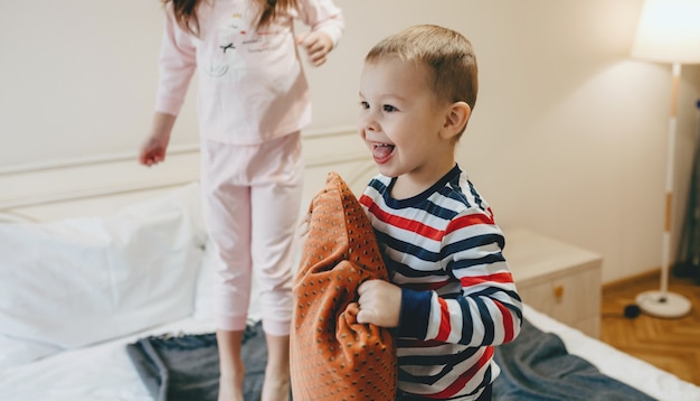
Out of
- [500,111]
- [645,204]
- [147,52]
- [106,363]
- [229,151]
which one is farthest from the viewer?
[645,204]

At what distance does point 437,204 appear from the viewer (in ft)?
2.98

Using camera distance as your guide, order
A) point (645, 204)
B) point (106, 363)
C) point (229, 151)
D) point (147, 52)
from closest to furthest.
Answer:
point (229, 151) → point (106, 363) → point (147, 52) → point (645, 204)

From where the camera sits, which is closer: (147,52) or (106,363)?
(106,363)

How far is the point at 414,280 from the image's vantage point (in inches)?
36.5

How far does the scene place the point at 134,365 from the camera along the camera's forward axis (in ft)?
5.75

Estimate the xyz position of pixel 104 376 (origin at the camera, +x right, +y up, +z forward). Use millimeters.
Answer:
(-597, -429, 1720)

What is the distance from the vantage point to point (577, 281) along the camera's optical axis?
253cm

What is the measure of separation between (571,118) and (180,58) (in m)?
1.93

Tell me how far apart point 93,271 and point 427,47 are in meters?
1.34

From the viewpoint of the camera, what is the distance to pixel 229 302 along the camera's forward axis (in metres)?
1.49

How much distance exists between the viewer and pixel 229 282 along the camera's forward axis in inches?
58.5

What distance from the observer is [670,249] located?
3.46m

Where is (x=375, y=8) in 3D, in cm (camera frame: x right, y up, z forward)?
(9, 65, 240)

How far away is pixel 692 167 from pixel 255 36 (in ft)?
8.87

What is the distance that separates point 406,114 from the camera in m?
0.88

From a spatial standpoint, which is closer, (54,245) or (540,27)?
(54,245)

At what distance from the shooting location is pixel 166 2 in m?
1.38

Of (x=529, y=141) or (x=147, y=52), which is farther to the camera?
(x=529, y=141)

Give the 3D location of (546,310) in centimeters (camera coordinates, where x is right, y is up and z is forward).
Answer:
(69, -39, 250)

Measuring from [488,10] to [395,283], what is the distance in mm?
1907

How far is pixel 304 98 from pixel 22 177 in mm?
994

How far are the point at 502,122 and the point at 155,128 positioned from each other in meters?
1.58
